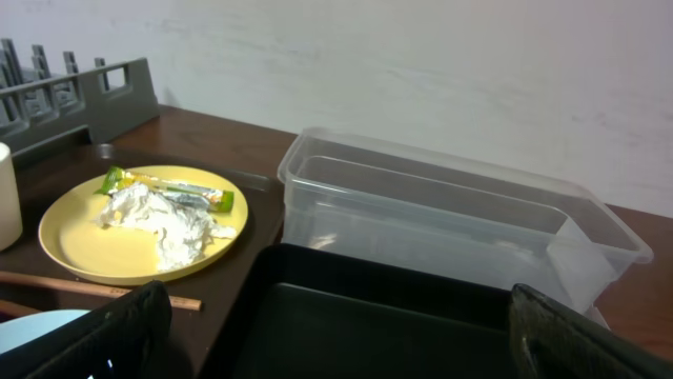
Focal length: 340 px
Q1. Would you say the wooden chopstick at (x=89, y=291) is left or right of the gripper?
A1. left

Q2. The plate at (x=108, y=256), left or right of the fingertips, and how much, in inches?
A2. 8.1 to the left

Q3. With 8.8 inches more along my pointing direction, would I still be short of the wooden chopstick at (x=89, y=291)? Answer yes or no.
A3. no

